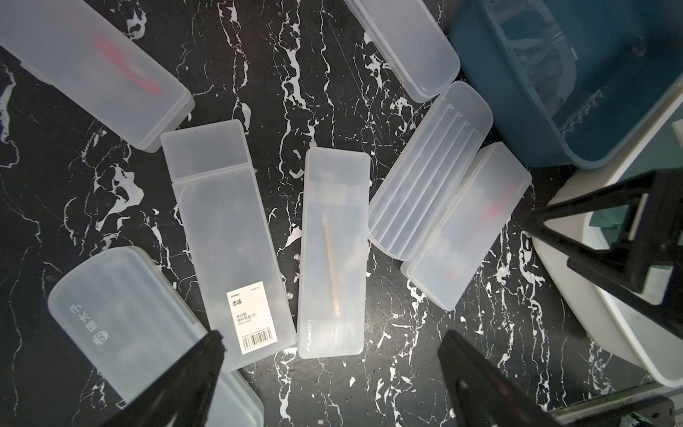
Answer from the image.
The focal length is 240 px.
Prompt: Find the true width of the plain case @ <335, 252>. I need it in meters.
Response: 0.072 metres

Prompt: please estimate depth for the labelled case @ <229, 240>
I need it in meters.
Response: 0.219 metres

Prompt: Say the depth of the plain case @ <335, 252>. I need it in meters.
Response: 0.248 metres

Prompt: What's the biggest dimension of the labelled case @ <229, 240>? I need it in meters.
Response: 0.207 metres

